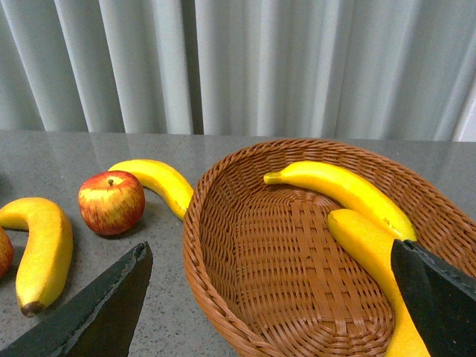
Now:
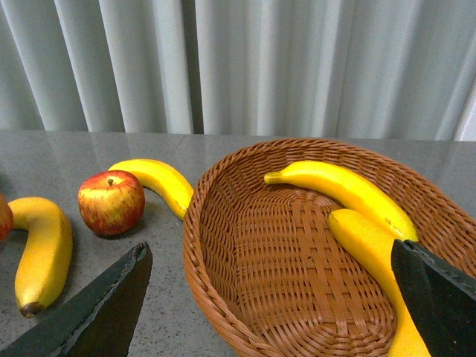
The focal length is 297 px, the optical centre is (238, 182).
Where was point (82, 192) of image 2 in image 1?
[82, 192]
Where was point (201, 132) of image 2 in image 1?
[200, 133]
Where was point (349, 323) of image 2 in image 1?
[348, 322]
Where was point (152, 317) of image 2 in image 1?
[152, 316]
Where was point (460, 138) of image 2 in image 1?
[458, 139]
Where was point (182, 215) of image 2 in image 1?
[182, 215]
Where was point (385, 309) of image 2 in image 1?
[384, 308]
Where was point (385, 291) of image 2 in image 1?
[384, 291]
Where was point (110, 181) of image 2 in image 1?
[110, 181]
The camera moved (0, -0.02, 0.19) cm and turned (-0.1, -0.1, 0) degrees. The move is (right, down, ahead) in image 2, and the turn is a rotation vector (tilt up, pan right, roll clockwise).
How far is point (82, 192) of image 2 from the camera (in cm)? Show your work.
Same point in image 1: (82, 192)
Lens distortion: small
Corrected for the turn = (82, 192) rotated by (0.1, 0.1, 0) degrees = (83, 191)
Parallax in x = 83 - 82 = 1 px, too small to triangulate
Depth ≈ 32.8 cm
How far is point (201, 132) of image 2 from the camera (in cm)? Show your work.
Same point in image 1: (200, 133)
Lens distortion: small
Corrected for the turn = (200, 133) rotated by (0.1, 0.1, 0) degrees = (201, 132)
Parallax in x = 201 - 201 = 0 px, too small to triangulate
Depth ≈ 65.3 cm
